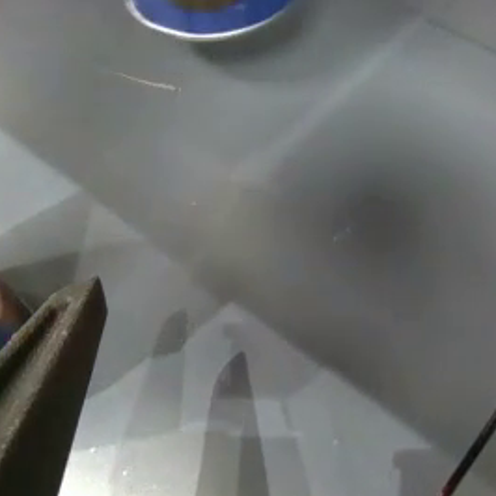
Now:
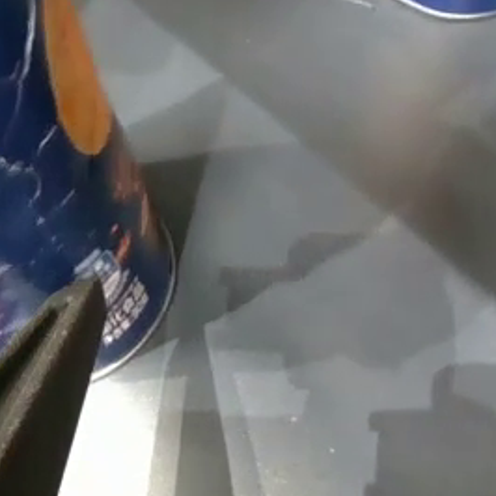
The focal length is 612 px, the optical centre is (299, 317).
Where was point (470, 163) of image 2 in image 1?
[264, 214]
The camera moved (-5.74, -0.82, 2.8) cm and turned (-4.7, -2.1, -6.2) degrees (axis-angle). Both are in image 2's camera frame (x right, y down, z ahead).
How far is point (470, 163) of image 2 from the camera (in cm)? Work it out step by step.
In image 1: (264, 214)
Lens distortion: small
With the camera's turn undone = (264, 214) rotated by (4.7, 2.1, 6.2) degrees = (300, 160)
Parallax in x = 300 - 470 = -170 px
Pixels from centre = 300 - 299 = 1 px
Depth = (focal length * move right - pixels from centre * move ahead) / parallax = (612 * (-5.74) - 1 * 2.8) / (-170) = (-3512.88 - 2.8) / (-170) = -3515.68 / (-170) = 20.7 cm
